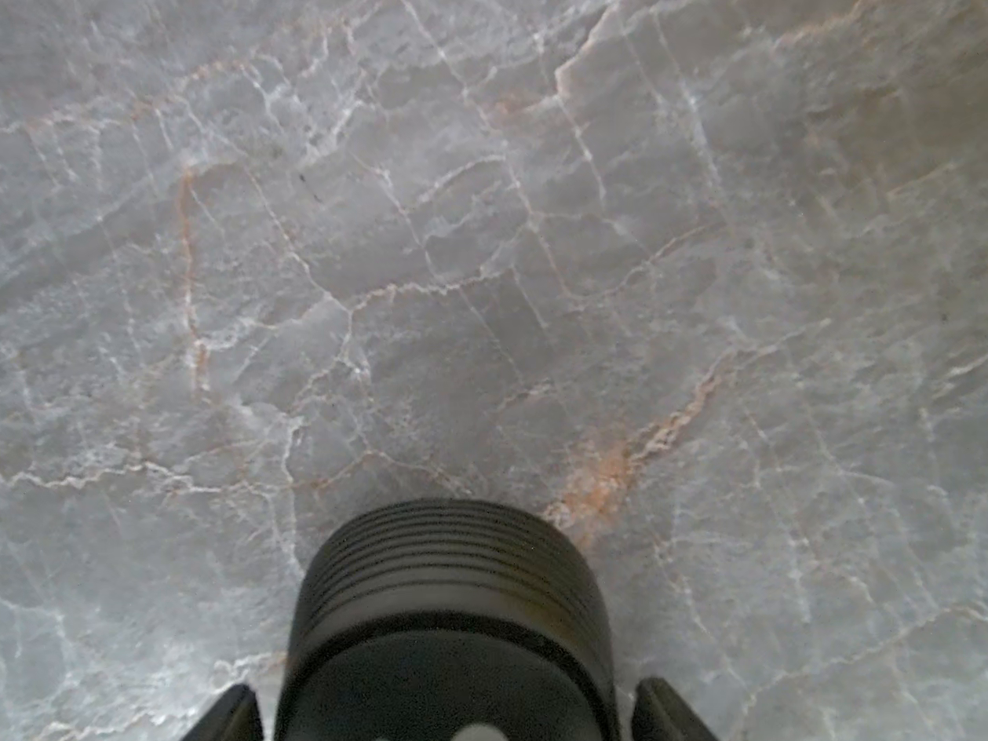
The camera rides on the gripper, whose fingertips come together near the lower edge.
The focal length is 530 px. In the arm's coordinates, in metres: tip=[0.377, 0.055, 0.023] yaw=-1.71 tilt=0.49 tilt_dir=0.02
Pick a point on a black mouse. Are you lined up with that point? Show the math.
Black mouse: at (446, 736)
Where the gripper would land: (438, 721)
Gap right in the picture ≈ 0.002 m
Gap up in the picture ≈ 0.007 m (measured parallel to the ground, though from here the point appears below the landing spot)
Picture right, in the arm's axes = (cos(yaw), sin(yaw)) = (cos(-1.71), sin(-1.71)) = (-0.139, -0.990)
Picture up, in the arm's axes = (-sin(yaw), cos(yaw)) = (0.990, -0.139)
Move = gap right · picture right + gap up · picture up = 0.002 · (-0.139, -0.990) + 0.007 · (0.990, -0.139) = (0.007, -0.003) m
New position = tip + move = (0.377, 0.055) + (0.007, -0.003) = (0.384, 0.052) m
Length of the move = √(0.007² + (-0.003)²) = 0.008 m
Lined up (within 0.02 m)? 0.008 < 0.02, so yes
